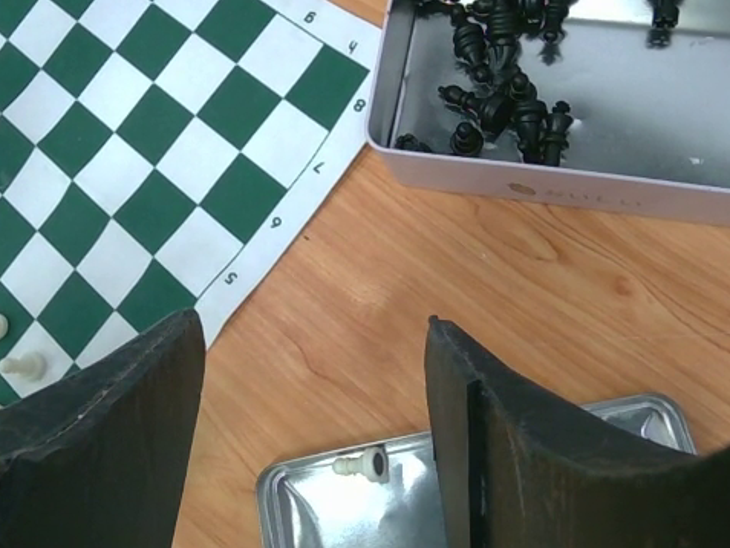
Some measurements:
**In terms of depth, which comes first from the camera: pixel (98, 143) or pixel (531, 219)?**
pixel (531, 219)

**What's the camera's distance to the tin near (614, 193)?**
27.6 centimeters

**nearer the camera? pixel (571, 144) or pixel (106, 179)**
pixel (571, 144)

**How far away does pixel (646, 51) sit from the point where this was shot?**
31.1 centimeters

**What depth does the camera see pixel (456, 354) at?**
11.5 centimeters

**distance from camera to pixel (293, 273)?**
33.6 centimeters

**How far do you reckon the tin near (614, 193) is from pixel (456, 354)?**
18.9 centimeters

